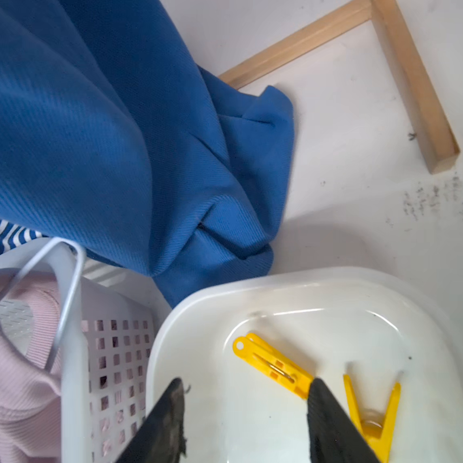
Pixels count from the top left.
Q: Where is the white tray at pixel column 438, row 334 relative to my fingertips, in my own frame?
1. 0.080 m to the right, then 0.004 m up, then 0.022 m forward
2. 0.080 m to the left, then 0.004 m up, then 0.022 m forward
A: 1
